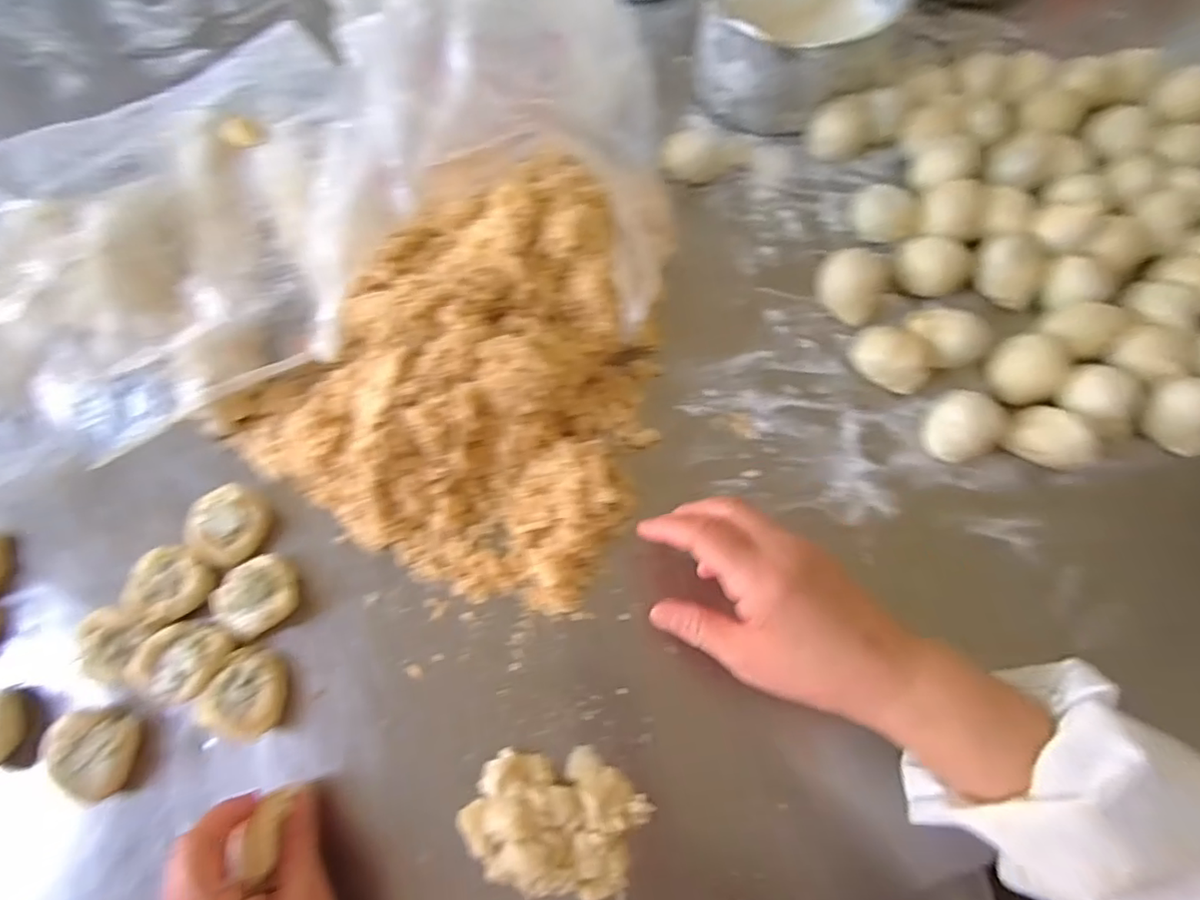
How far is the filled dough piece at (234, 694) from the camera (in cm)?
38.2
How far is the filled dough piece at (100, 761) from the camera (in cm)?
37.4
